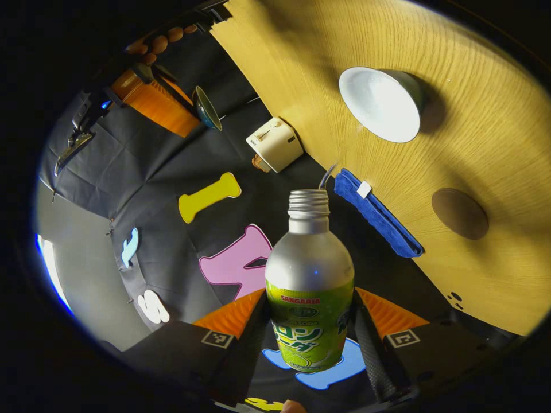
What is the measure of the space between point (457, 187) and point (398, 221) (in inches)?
10.18

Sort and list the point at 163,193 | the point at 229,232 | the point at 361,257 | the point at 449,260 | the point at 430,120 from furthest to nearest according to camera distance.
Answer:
1. the point at 163,193
2. the point at 229,232
3. the point at 361,257
4. the point at 449,260
5. the point at 430,120

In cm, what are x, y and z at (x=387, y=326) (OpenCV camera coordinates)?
(5.4, 7.3, 6.4)

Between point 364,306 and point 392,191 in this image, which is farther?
point 392,191

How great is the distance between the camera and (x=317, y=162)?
74.0 cm

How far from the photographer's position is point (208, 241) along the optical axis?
739 millimetres

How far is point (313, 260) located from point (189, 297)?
0.816 meters

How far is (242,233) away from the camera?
2.309 feet

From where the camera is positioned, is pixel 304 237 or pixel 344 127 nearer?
pixel 304 237

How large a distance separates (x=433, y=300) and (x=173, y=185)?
1.368m

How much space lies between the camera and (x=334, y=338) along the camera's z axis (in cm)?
9.3

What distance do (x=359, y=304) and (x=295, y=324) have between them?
0.044m

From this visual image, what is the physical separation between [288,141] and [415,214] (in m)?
0.559

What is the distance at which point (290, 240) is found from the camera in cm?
11.0

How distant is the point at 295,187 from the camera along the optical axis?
2.381ft

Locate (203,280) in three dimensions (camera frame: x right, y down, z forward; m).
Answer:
(-0.314, 0.335, 0.673)

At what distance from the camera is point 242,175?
33.07 inches

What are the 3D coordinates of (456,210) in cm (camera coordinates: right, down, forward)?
(20.8, 0.5, 13.9)

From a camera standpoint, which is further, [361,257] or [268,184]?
[268,184]

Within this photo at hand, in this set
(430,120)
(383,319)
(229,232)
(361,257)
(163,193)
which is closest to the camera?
(383,319)

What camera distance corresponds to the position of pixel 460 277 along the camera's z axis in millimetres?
203

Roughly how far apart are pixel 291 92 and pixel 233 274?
66.9cm

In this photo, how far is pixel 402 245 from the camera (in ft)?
1.202
